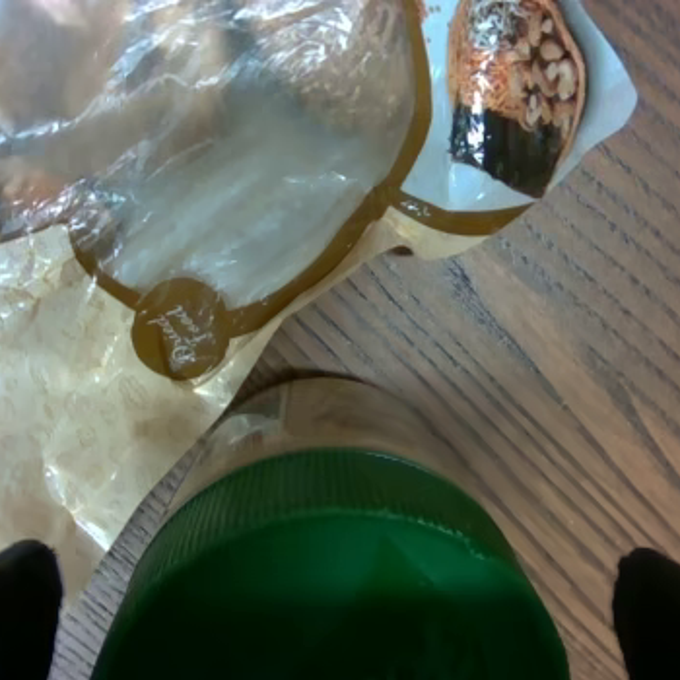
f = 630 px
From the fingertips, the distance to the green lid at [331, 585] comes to 1.7 cm.
